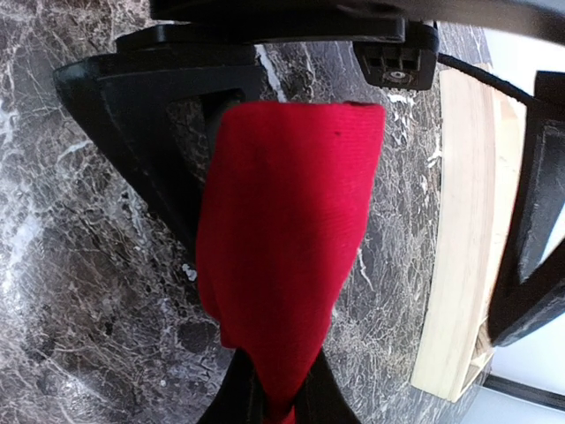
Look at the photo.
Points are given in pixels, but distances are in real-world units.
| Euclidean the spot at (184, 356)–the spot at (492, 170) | 10.0 inches |
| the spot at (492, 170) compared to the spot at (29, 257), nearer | the spot at (29, 257) |
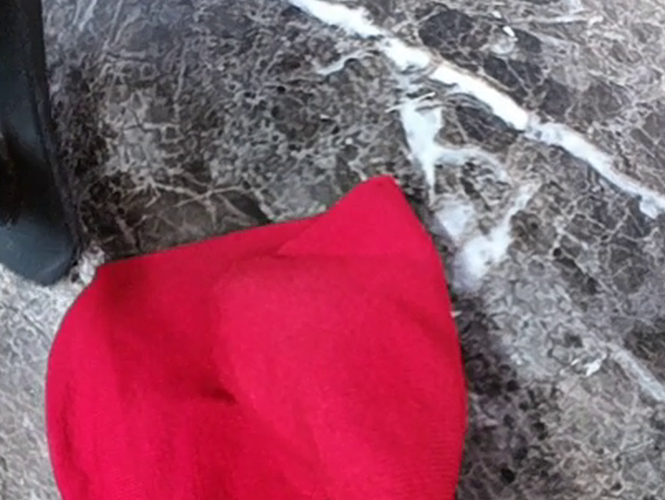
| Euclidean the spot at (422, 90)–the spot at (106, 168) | 3.0 inches |
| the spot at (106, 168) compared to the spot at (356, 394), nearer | the spot at (356, 394) |
